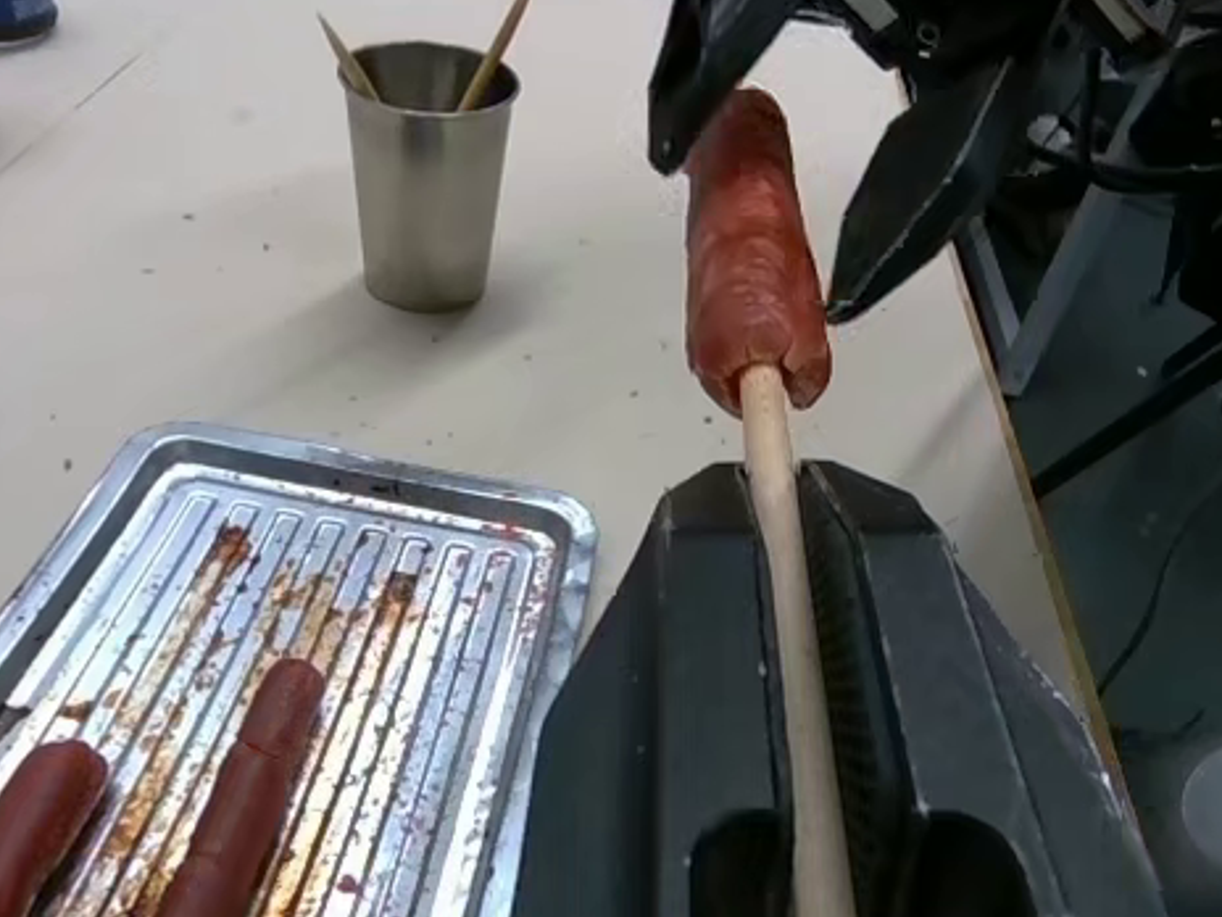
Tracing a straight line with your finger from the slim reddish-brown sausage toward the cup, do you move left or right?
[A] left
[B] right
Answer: [A] left
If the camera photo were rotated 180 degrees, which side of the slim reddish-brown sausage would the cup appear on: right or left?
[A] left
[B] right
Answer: [B] right
